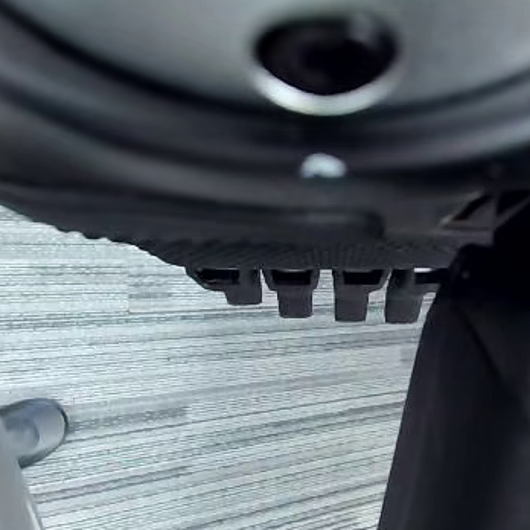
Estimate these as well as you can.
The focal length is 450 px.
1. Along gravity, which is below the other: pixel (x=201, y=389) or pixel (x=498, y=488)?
pixel (x=201, y=389)
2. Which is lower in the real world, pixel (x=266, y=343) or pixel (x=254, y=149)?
pixel (x=266, y=343)
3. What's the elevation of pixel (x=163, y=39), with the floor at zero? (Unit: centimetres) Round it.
54cm
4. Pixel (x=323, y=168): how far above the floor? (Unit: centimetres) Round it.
53cm
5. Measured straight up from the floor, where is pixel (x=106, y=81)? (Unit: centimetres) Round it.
53cm
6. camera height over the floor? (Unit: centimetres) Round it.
58cm
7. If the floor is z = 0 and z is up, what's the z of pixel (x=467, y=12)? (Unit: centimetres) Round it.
55cm
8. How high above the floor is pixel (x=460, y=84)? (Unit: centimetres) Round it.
55cm
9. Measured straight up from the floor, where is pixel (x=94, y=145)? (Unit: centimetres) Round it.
53cm
